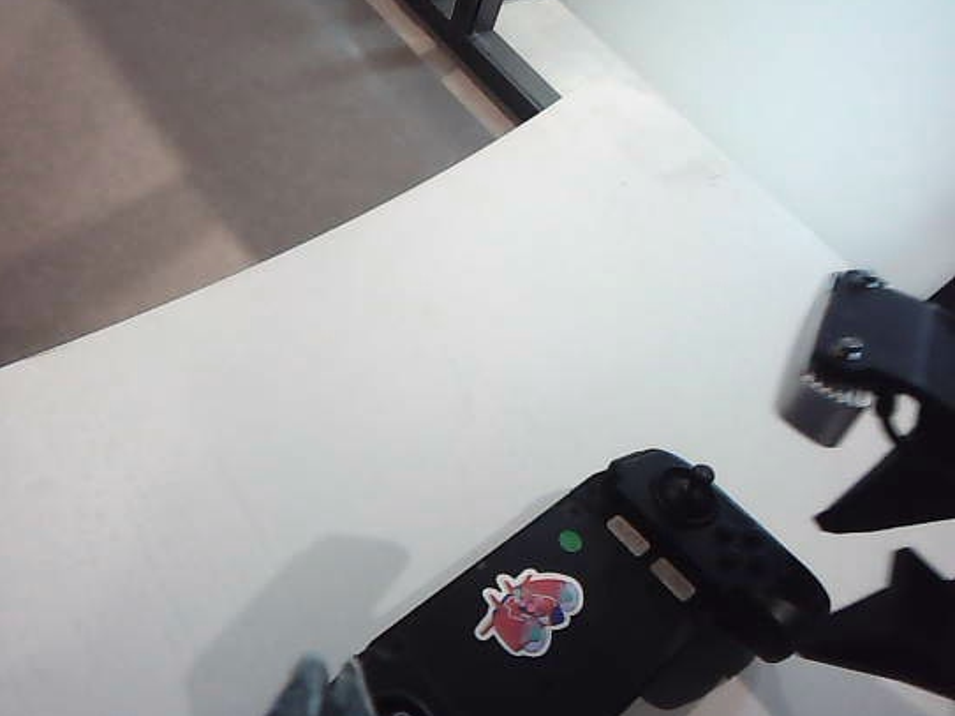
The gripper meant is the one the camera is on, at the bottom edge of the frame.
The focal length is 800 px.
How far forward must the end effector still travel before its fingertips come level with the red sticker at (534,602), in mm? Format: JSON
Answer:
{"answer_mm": 183}
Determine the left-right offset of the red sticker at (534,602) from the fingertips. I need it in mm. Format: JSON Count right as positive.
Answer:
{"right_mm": 61}
